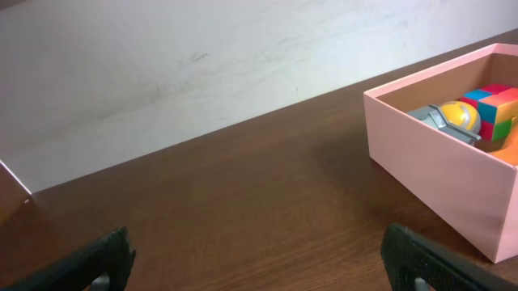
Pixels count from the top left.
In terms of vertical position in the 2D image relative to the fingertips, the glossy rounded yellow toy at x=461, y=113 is further up.
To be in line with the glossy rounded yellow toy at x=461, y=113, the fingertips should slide 244 mm right.
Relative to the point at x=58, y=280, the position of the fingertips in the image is higher.
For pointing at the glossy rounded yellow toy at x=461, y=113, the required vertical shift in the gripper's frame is down.
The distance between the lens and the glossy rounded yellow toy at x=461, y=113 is 314 mm.
